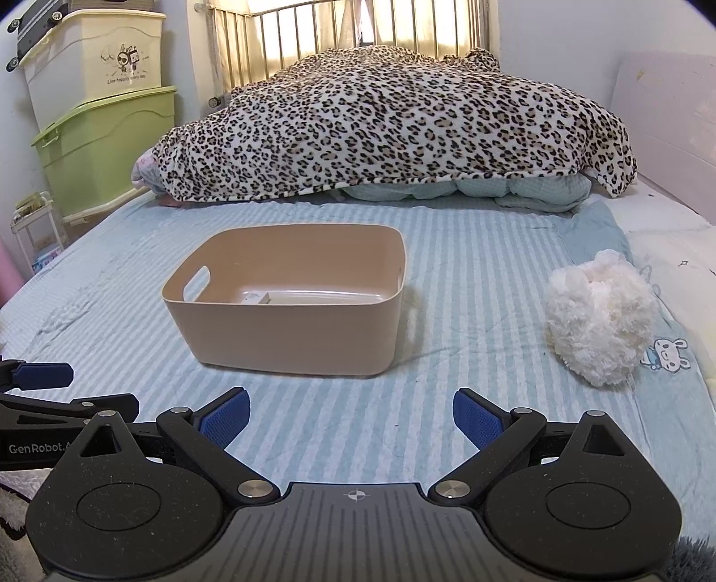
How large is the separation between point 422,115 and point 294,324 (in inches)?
24.53

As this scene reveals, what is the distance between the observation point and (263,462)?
30.5cm

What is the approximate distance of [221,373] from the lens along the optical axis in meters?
0.406

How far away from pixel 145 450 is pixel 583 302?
0.410 metres

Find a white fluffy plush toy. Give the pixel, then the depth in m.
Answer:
(598,316), 0.316 m

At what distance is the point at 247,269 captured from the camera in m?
0.532

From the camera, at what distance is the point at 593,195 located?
2.299 ft

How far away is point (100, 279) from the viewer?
0.632m

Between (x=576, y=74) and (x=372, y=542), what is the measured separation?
1.634 m

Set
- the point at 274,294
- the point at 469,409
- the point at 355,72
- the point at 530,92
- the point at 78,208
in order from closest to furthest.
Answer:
1. the point at 469,409
2. the point at 274,294
3. the point at 530,92
4. the point at 355,72
5. the point at 78,208

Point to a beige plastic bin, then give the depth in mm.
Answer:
[287,336], 351 mm

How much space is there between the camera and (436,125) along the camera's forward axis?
67.7cm

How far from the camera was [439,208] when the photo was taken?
0.794m

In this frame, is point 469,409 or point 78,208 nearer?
point 469,409

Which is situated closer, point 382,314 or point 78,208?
point 382,314

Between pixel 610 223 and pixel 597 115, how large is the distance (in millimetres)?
278

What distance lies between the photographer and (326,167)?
79.3cm

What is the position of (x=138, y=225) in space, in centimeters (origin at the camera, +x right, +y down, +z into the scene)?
(-70.0, -28.7, 88.2)

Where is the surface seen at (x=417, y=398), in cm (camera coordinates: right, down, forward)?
(6.8, 9.2, 35.9)
